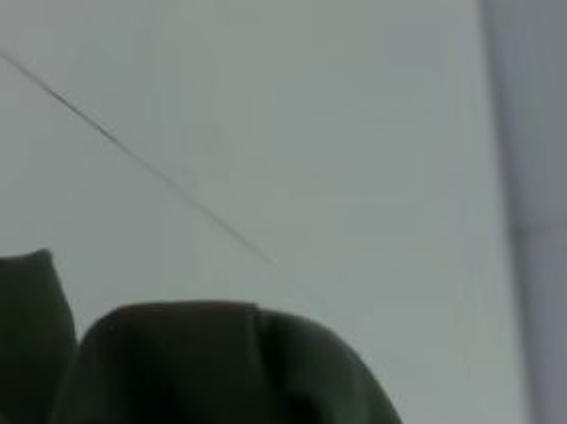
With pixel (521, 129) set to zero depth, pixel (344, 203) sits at -36.2 centimetres.
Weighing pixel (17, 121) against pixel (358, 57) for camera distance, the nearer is pixel (17, 121).
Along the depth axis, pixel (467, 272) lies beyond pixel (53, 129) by 42.9 centimetres.
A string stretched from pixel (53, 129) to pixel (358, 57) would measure 36.2 centimetres.
